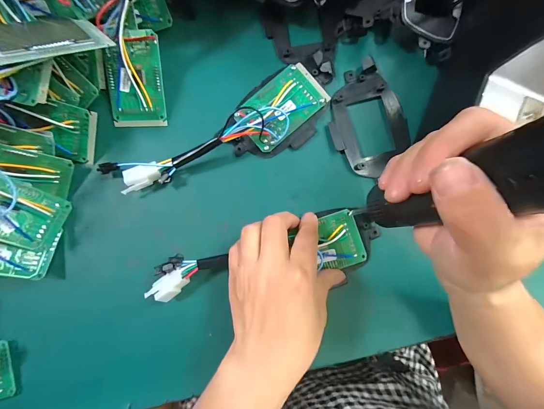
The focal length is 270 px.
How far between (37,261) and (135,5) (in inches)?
9.55

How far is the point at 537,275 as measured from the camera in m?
0.288

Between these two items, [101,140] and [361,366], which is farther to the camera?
[361,366]

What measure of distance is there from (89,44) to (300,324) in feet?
0.841

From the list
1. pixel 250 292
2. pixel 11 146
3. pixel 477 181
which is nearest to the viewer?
pixel 477 181

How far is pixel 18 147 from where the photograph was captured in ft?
0.740

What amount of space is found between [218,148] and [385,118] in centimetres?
16.3

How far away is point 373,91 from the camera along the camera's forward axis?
0.263m

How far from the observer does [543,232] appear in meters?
0.119

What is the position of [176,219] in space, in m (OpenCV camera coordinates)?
(-0.094, 0.015, 0.270)

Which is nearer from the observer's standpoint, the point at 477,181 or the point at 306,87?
the point at 477,181

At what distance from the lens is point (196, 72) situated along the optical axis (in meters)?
0.263

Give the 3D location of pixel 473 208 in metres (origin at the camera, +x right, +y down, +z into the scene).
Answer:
(0.081, 0.001, 0.110)

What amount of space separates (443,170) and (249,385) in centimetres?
17.4

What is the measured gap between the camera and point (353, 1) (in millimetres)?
259

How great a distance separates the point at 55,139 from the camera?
0.239m

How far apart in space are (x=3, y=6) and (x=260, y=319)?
29.5 cm

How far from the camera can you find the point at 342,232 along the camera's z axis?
0.248m

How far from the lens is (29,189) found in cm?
23.0

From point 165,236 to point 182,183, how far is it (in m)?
0.056

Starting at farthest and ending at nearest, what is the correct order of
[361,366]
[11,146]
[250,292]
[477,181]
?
[361,366] → [11,146] → [250,292] → [477,181]

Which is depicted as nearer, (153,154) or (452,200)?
(452,200)

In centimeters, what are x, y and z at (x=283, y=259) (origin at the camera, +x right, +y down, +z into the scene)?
(0.8, 4.0, 19.6)
